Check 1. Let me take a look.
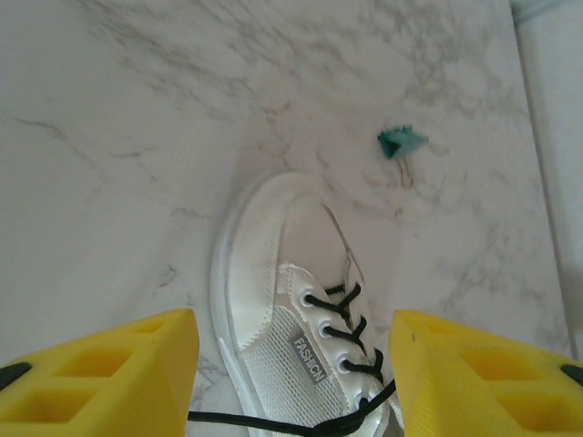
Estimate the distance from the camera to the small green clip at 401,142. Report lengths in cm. about 32.9 centimeters
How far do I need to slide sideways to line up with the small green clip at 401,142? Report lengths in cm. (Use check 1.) 9.7 centimeters right
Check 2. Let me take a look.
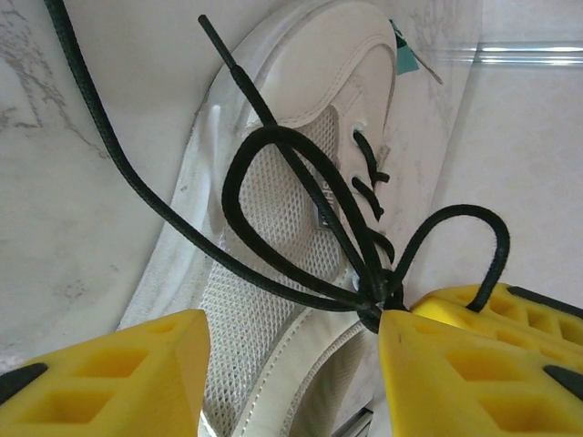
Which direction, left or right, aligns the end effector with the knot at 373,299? right
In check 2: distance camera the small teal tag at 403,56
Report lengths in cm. about 27.9 centimeters
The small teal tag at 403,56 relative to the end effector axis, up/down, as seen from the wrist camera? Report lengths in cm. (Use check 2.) 4.5 centimeters up
